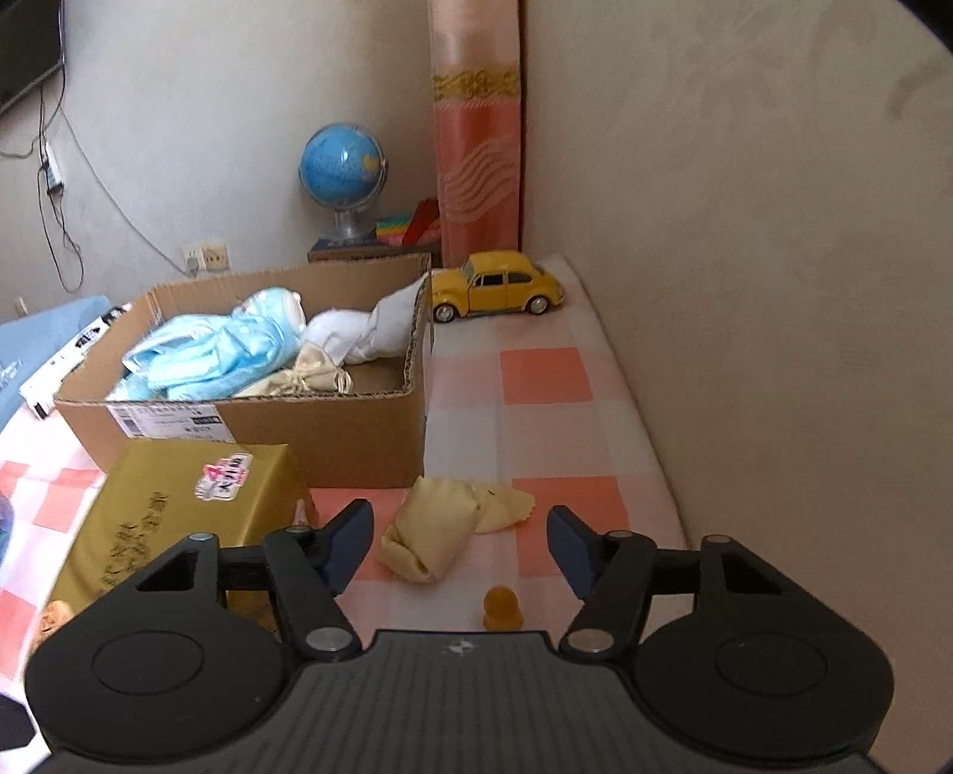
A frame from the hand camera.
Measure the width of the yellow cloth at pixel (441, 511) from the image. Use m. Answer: about 0.033 m
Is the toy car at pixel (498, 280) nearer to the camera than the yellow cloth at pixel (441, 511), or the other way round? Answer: the yellow cloth
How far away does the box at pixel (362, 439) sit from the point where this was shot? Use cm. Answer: about 19.5 cm
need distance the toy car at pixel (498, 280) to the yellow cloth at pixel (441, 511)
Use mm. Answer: about 211 mm
